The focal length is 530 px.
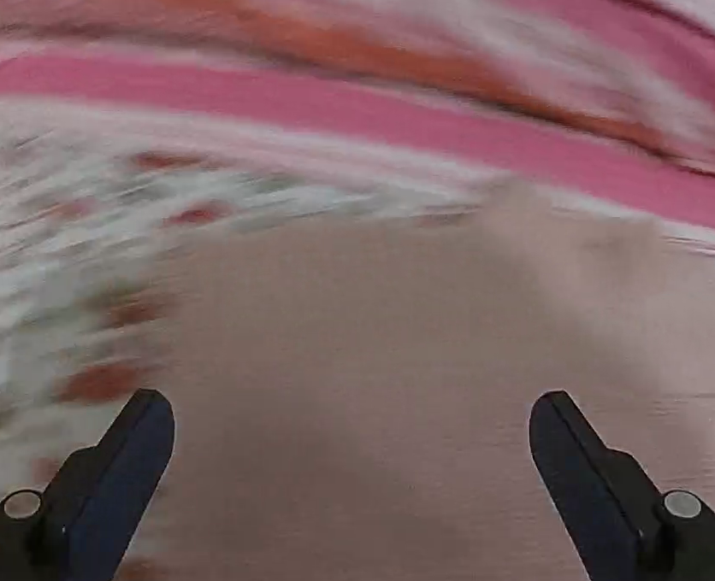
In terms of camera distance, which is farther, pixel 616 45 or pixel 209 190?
pixel 616 45

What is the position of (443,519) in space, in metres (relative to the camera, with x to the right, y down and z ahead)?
(0.028, 0.074, 0.158)

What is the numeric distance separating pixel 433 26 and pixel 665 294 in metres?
0.216

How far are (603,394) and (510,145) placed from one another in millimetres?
190

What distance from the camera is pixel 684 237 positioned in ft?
1.028

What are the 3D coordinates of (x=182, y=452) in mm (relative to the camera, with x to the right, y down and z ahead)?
(-56, 53, 158)

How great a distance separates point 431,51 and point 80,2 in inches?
10.22

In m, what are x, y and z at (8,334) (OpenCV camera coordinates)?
(-0.135, 0.019, 0.172)

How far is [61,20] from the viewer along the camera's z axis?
0.321 m

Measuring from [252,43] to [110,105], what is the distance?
10.6cm

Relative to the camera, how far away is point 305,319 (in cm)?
21.3

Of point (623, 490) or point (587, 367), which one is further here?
point (587, 367)

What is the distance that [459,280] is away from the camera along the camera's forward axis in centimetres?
24.6

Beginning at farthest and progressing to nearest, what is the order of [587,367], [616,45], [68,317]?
1. [616,45]
2. [587,367]
3. [68,317]

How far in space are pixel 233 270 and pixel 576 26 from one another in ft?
0.878

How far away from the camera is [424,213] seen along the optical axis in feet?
0.937

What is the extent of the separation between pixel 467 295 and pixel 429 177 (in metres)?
0.093

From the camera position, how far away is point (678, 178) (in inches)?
13.69

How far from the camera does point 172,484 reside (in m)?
0.149

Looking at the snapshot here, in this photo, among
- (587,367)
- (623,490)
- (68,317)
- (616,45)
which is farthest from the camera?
(616,45)

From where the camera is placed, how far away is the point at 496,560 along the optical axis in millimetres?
147

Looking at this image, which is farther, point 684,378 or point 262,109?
point 262,109

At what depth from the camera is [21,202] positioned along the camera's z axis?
22.7 cm
